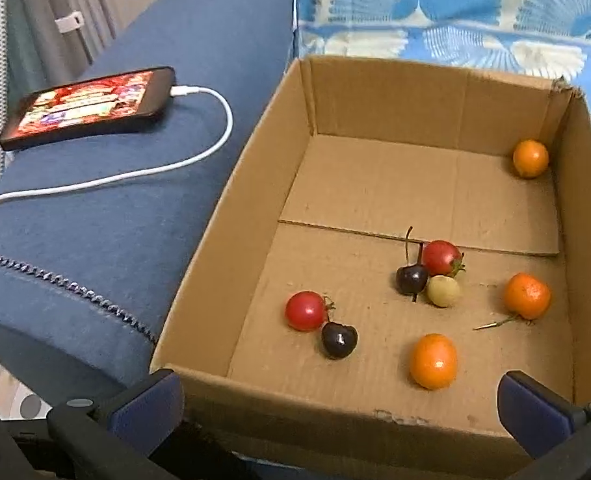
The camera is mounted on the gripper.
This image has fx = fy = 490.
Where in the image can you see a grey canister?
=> Not found
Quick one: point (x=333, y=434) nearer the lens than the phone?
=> Yes
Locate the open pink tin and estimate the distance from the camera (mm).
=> No open pink tin in this image
